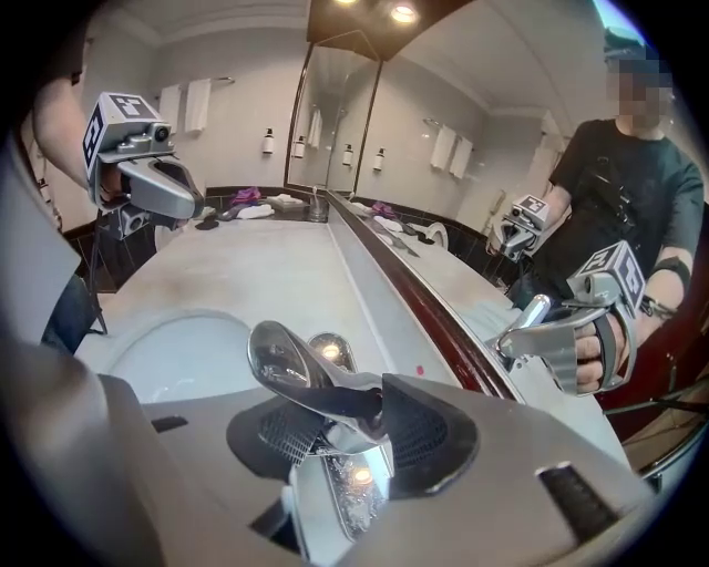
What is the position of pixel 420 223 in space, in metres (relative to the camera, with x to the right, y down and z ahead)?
(0.591, -0.583, 1.450)

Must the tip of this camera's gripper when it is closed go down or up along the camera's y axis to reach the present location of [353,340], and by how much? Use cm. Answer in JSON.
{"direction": "down", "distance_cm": 3.5}

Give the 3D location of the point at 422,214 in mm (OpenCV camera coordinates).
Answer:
(612, -666, 1432)

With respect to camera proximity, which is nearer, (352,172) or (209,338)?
(209,338)

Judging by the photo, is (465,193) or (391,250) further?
(465,193)

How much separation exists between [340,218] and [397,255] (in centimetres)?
35.8

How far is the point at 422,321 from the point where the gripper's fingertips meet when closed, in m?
0.100

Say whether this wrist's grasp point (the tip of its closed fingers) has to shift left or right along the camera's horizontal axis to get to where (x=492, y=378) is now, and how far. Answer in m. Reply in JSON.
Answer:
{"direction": "right", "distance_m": 0.110}

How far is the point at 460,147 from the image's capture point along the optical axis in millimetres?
1030

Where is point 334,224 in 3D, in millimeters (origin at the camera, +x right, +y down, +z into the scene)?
(-89, -241, 630)

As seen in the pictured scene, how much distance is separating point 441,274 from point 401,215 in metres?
1.007

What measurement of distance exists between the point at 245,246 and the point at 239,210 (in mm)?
357

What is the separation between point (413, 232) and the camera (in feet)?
3.034

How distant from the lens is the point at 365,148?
1024 millimetres

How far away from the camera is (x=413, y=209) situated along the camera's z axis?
1.399 meters

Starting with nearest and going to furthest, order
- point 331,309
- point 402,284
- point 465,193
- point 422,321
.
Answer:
point 422,321
point 402,284
point 331,309
point 465,193

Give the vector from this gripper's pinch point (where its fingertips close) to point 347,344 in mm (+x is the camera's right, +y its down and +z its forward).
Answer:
(-8, 38, 143)

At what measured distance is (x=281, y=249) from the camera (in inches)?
18.60

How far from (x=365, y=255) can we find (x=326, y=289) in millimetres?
111

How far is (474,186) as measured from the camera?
1.246 metres

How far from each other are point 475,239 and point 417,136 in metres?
1.042

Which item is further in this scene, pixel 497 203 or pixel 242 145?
pixel 497 203

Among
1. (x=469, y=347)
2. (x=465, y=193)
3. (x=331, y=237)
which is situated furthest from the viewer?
(x=465, y=193)

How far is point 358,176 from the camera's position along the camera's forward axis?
1.149 meters

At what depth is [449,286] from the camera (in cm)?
49.4

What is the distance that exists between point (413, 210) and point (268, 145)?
1.248m

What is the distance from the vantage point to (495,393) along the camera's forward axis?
90 millimetres
